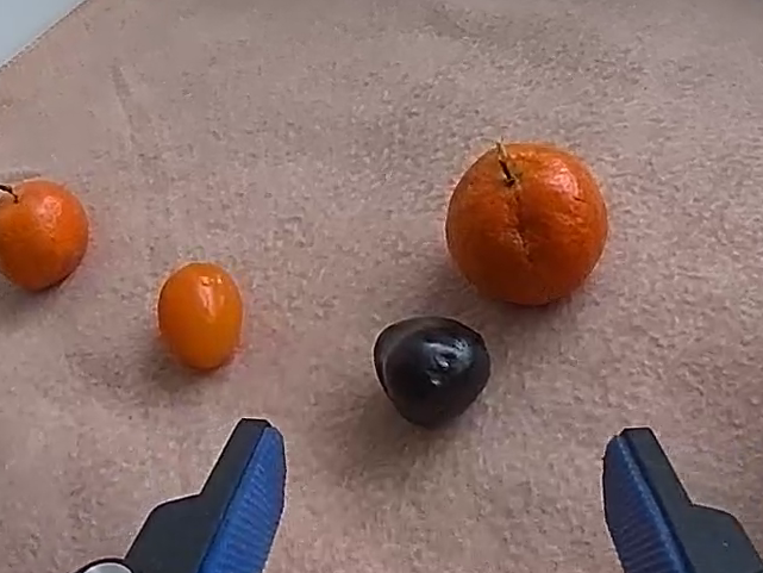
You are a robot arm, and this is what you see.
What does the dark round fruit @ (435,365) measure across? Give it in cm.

2.5 cm

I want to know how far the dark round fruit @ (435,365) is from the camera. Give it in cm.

15.8 cm

